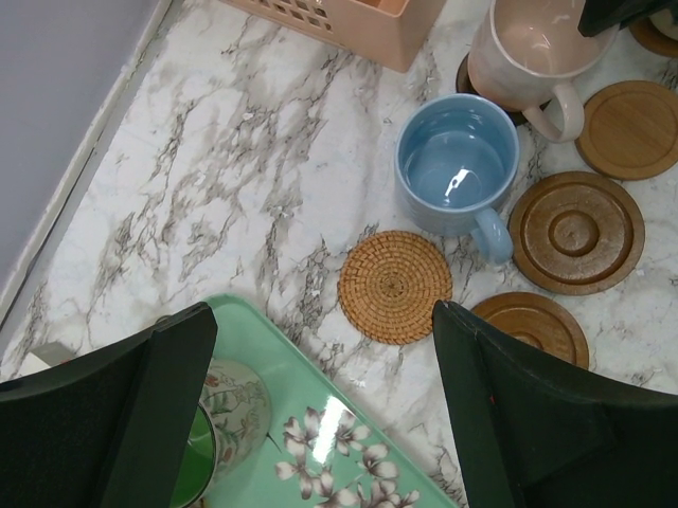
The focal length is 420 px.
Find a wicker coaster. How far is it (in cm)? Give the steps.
Location: (394, 279)
Edges: (365, 334), (422, 238)
Span in pixels = sqrt((422 - 365)^2 + (334 - 238)^2) = 112 px
True span: about 10.5 cm
Distance = focal length * true span / span in pixels = 420 * 10.5 / 112 = 39.4 cm
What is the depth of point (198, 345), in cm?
13.2
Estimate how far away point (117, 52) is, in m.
0.481
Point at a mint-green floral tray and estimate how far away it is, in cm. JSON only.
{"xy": [325, 457], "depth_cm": 39.2}
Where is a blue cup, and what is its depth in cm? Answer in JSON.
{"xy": [458, 148], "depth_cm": 37.4}
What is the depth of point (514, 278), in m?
0.375
